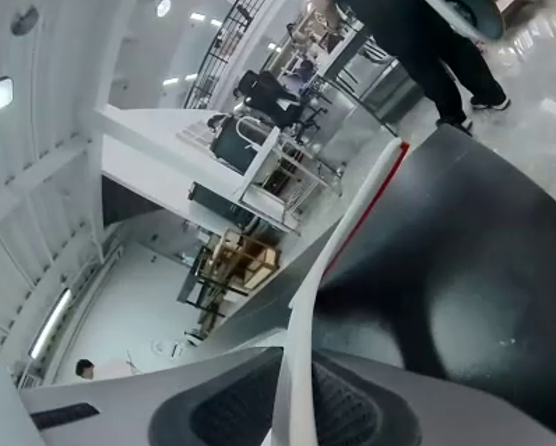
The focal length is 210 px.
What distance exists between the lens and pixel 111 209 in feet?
10.359

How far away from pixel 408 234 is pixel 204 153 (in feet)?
8.052

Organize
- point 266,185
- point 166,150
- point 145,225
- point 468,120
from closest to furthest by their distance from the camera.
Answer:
point 468,120
point 166,150
point 266,185
point 145,225

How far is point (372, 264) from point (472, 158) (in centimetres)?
10.6

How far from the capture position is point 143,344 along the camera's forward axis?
3470mm

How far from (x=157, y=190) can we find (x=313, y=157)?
82.09 inches

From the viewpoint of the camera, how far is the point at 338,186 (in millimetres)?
1950

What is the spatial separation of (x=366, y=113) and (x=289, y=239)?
1.506m

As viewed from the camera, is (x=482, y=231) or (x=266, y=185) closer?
(x=482, y=231)

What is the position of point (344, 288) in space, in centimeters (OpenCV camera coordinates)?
(5.7, 5.6, 17.0)

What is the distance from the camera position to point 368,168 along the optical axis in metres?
1.681

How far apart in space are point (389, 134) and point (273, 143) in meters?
0.991

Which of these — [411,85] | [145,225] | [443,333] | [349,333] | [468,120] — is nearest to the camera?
[443,333]

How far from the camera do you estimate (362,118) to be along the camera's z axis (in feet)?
5.868

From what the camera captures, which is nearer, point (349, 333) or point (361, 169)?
point (349, 333)

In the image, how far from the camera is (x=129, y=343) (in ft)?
11.005

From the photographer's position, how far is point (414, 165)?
16.3 centimetres

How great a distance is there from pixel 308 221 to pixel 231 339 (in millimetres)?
1874

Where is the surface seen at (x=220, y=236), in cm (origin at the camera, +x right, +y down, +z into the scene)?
(-83.8, 19.4, 300.7)

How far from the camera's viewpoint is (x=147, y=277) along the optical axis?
13.849 feet

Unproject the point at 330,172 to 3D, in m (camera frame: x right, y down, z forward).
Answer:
(0.530, -0.520, 2.111)

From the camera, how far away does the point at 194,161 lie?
209.0 centimetres
